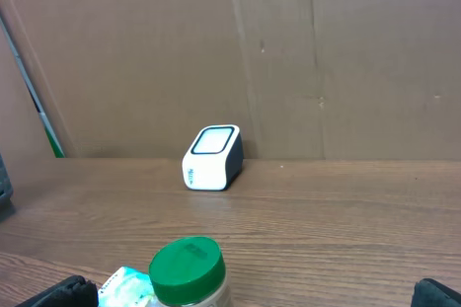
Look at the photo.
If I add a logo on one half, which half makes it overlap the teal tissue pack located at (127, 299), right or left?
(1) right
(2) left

(2) left

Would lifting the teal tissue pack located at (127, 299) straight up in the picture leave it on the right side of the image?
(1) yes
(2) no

(2) no

